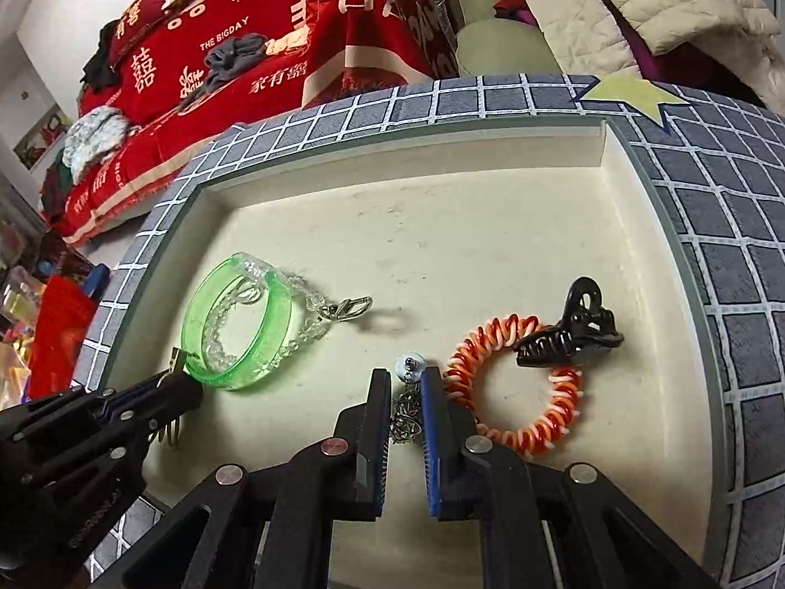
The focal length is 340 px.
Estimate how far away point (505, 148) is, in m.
0.17
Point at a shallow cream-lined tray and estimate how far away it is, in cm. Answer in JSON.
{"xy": [462, 228], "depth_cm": 17.1}
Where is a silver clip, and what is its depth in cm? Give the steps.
Position in the image: (350, 309)
Edge pixels: (321, 316), (372, 303)
Size in pixels = sqrt((372 - 321)**2 + (316 - 303)**2) = 53 px
True size ~ 2.5 cm
Distance from the camera = focal length * true size / size in pixels = 340 * 2.5 / 53 = 16.0 cm
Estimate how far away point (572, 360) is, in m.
0.11
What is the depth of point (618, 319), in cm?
12.4
